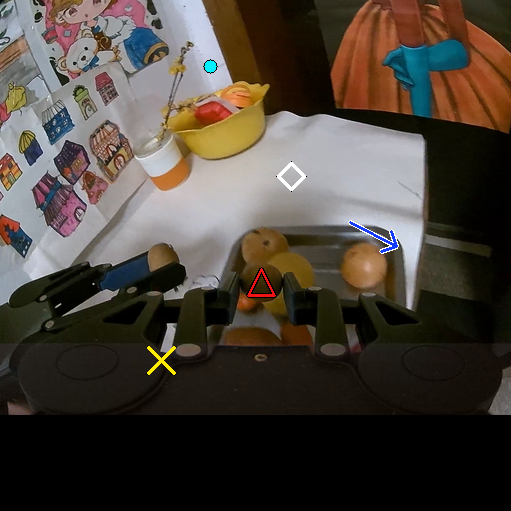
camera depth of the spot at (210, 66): 54.6 cm
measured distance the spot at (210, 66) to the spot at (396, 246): 57.0 cm
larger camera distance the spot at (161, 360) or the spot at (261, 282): the spot at (261, 282)
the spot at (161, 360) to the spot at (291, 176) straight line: 37.1 cm
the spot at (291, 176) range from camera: 39.9 cm
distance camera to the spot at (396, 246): 23.8 cm
